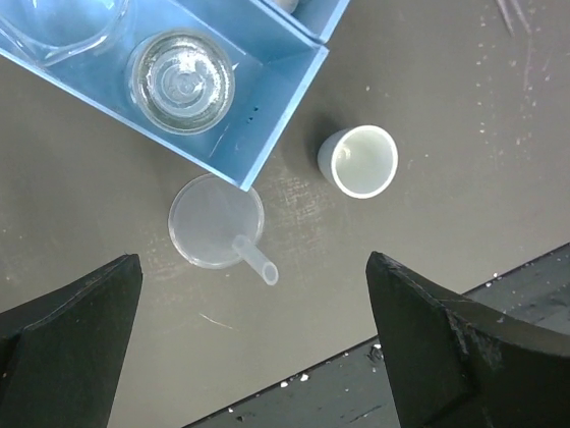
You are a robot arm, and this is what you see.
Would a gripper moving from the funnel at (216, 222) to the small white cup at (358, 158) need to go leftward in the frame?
No.
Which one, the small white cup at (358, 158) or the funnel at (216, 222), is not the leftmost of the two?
The small white cup.
